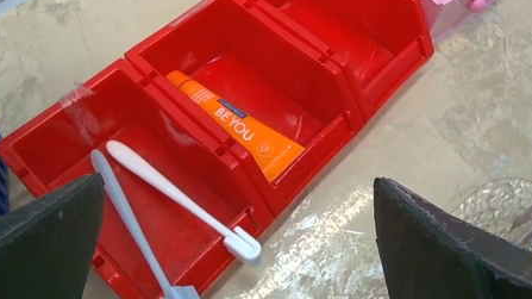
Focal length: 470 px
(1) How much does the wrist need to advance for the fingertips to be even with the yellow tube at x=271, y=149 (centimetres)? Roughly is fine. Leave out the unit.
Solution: 15
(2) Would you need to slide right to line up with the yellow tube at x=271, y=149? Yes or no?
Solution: Yes.
